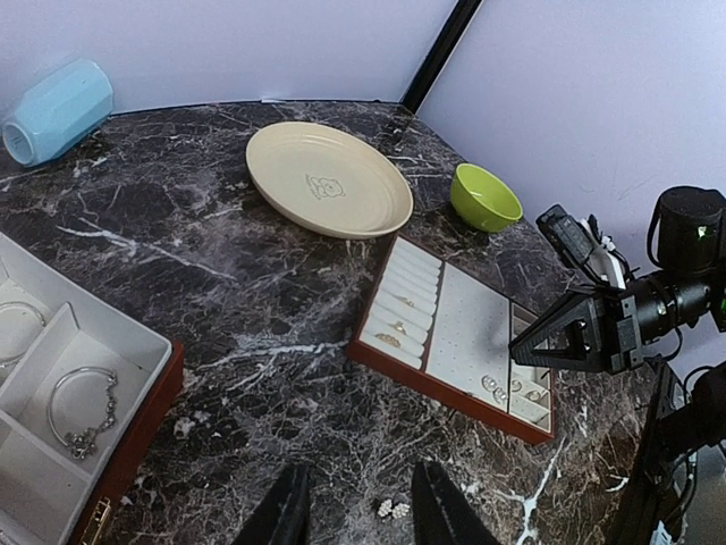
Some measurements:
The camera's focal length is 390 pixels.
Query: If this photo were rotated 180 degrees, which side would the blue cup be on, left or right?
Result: right
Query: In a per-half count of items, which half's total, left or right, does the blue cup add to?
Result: left
